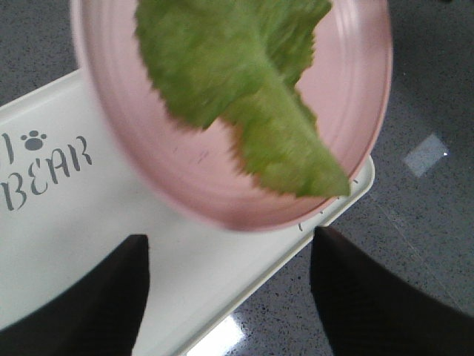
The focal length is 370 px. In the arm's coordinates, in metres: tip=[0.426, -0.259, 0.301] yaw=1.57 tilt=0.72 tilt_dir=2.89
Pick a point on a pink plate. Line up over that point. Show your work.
Pink plate: pixel (187, 165)
Going straight down, the gripper lands at: (168, 273)
Error right in the picture ≈ -0.008 m, after correcting for the viewing angle (in raw pixels, the point is right of the landing spot)
Error up in the picture ≈ 0.047 m
Picture right, in the arm's axes = (cos(yaw), sin(yaw)) = (cos(1.57), sin(1.57)) = (0.001, 1.000)
Picture up, in the arm's axes = (-sin(yaw), cos(yaw)) = (-1.000, 0.001)
Move = error right × picture right + error up × picture up = -0.008 × (0.001, 1.000) + 0.047 × (-1.000, 0.001) = (-0.047, -0.008) m
Goal = tip + move = (0.426, -0.259) + (-0.047, -0.008) = (0.379, -0.267) m
Length of the move = √((-0.047)² + (-0.008)²) = 0.048 m
Lined up before moving (within 0.02 m)? 0.048 ≥ 0.02, so no
